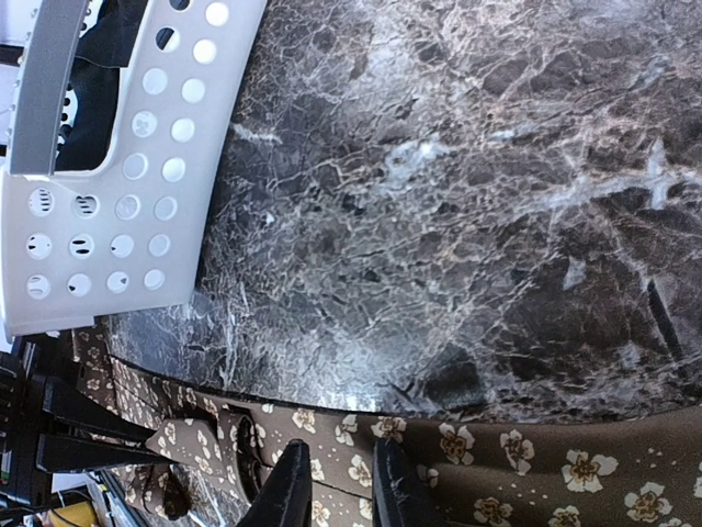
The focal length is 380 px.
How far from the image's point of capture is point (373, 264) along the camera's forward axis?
0.098m

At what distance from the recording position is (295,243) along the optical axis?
0.383 ft

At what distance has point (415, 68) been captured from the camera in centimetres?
8.6

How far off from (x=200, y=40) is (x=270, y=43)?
0.028 m

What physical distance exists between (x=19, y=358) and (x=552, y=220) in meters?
0.233

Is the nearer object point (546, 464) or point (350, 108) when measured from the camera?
point (546, 464)

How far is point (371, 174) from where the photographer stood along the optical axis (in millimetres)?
97

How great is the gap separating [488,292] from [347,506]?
3.22 inches

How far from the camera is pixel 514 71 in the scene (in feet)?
0.227

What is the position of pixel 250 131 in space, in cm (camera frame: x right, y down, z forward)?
(-3.3, -4.9, 13.1)

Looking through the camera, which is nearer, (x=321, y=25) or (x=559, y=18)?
(x=559, y=18)

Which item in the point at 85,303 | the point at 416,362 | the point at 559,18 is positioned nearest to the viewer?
the point at 559,18

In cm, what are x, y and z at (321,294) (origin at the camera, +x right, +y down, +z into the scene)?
(-0.5, 0.9, 11.0)

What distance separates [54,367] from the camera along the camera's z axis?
169mm

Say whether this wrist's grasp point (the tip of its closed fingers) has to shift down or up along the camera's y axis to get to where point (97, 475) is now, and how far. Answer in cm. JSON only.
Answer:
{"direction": "down", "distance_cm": 30.4}

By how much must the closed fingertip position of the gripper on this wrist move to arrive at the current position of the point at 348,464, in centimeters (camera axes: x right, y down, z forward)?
(0.2, 0.8, 0.9)

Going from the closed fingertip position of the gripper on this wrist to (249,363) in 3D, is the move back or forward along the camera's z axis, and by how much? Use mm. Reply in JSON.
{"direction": "forward", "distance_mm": 43}

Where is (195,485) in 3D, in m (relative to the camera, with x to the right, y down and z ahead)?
(-0.086, 0.132, 0.186)

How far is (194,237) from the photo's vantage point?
0.471 feet

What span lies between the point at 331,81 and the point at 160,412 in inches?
8.08

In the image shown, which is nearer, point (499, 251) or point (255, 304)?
point (499, 251)

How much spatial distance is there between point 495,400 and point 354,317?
0.143 ft

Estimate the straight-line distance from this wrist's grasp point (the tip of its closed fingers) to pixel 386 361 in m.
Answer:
0.029

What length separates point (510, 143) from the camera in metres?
0.072

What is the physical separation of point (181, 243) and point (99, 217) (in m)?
0.037

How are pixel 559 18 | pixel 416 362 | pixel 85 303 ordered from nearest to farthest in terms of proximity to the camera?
pixel 559 18 → pixel 416 362 → pixel 85 303

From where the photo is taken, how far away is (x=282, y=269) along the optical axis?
0.398 feet
